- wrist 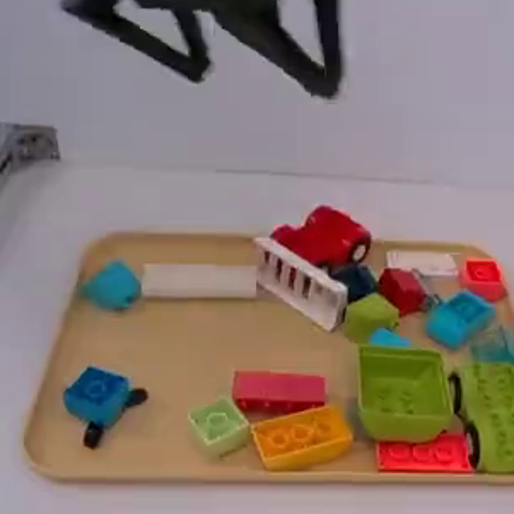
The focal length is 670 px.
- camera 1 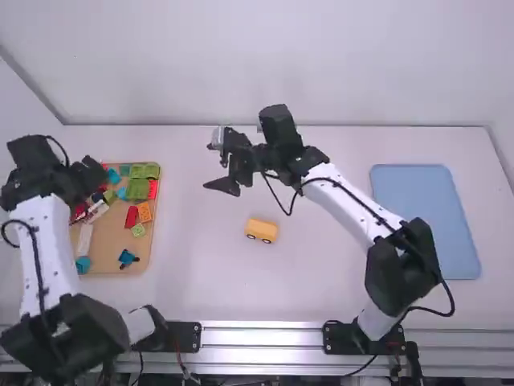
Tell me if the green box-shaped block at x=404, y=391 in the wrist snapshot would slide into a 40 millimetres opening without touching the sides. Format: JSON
{"answer": false}
